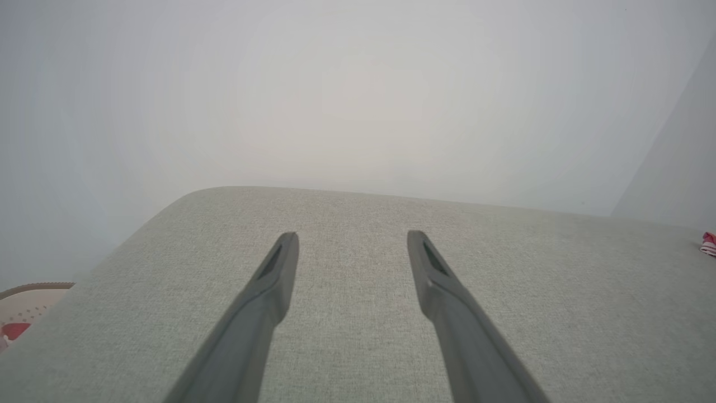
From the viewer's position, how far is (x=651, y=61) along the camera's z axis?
556 mm

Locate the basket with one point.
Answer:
(26, 302)

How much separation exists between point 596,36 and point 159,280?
853 millimetres

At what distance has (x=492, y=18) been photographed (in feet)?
1.717

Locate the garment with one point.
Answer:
(708, 244)

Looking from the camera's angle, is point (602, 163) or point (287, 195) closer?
point (287, 195)

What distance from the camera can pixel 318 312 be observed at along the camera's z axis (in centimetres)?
25.5

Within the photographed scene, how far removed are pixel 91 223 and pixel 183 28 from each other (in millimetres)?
598

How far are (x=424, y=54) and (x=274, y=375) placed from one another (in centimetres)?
58.6

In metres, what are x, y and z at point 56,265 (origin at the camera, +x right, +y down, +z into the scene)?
(-0.764, 0.188, 0.656)

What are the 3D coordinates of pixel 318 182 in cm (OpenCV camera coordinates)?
(-9.6, -2.4, 69.1)

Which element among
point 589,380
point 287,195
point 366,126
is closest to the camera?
point 589,380

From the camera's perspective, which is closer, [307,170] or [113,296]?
[113,296]

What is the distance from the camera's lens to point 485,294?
28.1 cm

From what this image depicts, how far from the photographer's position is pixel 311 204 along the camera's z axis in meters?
0.441

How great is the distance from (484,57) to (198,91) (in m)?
0.618

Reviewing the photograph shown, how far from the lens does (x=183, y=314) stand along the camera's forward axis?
0.814 feet

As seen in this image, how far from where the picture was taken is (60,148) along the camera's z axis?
2.057ft

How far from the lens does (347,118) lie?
622mm
